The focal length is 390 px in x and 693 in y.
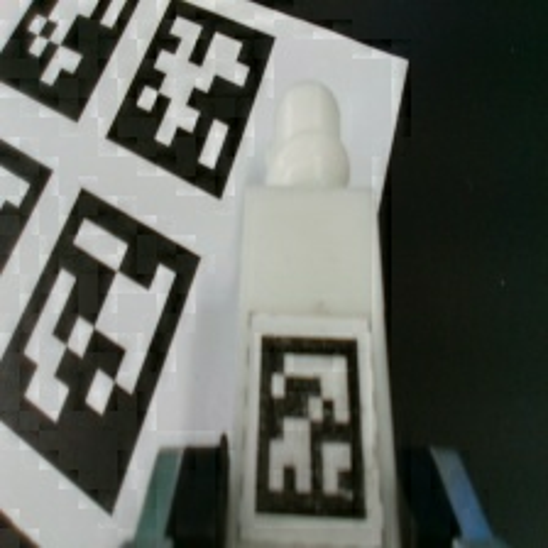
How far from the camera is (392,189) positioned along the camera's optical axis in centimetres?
12.8

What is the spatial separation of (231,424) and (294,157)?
4.4 centimetres

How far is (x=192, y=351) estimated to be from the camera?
11.4 centimetres

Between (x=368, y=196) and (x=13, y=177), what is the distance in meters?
0.126

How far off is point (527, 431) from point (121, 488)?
0.351ft

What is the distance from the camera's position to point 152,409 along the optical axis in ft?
0.357

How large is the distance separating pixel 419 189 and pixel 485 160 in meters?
0.024

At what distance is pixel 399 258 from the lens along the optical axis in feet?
0.393

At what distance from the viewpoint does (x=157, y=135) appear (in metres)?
0.141

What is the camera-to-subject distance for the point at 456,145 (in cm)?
13.2

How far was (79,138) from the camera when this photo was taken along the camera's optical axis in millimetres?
143

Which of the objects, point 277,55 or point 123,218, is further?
point 277,55

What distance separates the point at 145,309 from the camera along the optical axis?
0.119 metres

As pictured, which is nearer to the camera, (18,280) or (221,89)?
(18,280)

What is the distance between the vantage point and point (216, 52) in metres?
0.153

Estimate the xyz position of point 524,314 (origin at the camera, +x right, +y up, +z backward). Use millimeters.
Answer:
(71, -7, -112)

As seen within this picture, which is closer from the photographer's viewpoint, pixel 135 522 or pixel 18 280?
pixel 135 522

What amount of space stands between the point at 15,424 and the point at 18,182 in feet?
0.177

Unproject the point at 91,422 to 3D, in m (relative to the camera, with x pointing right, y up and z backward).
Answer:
(-0.052, -0.024, -0.109)

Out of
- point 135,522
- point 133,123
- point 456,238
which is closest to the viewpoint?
point 135,522

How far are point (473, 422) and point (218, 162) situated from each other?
0.298ft

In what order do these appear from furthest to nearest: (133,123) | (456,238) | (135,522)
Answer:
(133,123), (456,238), (135,522)

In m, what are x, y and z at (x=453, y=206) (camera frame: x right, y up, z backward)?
(0.056, 0.011, -0.125)
